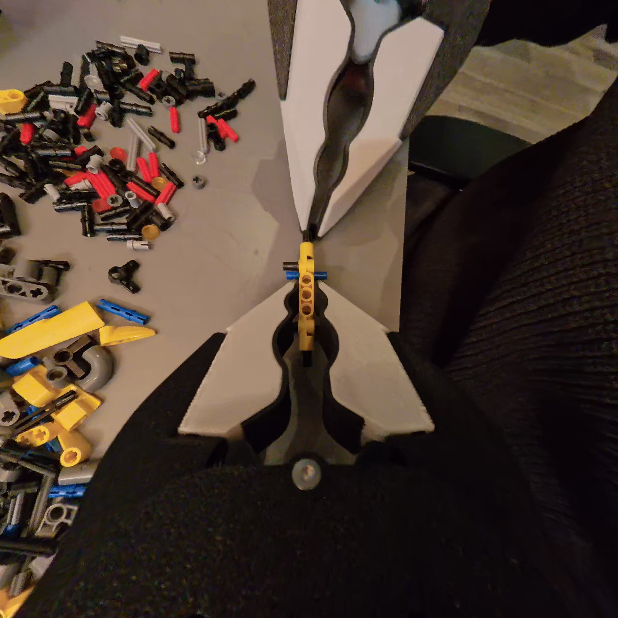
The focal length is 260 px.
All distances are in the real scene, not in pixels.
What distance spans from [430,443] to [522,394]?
0.112 m

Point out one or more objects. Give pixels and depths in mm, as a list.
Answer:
- grey table (228, 234): 155 mm
- dark knitted sleeve (518, 333): 135 mm
- yellow holed beam (305, 301): 130 mm

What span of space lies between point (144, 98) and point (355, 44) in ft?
0.419

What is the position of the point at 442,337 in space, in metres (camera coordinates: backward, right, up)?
(-0.183, 0.094, -0.020)

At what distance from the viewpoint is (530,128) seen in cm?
137.8

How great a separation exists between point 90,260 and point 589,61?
2867 mm

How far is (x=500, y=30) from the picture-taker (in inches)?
8.28

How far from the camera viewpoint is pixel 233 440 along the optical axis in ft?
0.205

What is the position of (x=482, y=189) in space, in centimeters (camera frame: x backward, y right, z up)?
(-22.0, 14.8, 10.2)

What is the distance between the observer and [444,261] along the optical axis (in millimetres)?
204

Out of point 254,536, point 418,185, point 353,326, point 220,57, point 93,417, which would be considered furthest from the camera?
point 418,185

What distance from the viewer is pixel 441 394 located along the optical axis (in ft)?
0.239

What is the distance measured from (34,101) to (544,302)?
0.940 feet

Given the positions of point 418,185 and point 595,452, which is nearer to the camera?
point 595,452

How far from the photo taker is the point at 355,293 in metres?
0.164

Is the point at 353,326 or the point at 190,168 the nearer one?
the point at 353,326

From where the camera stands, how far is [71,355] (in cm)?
11.8

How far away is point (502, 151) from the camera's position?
1.029 ft
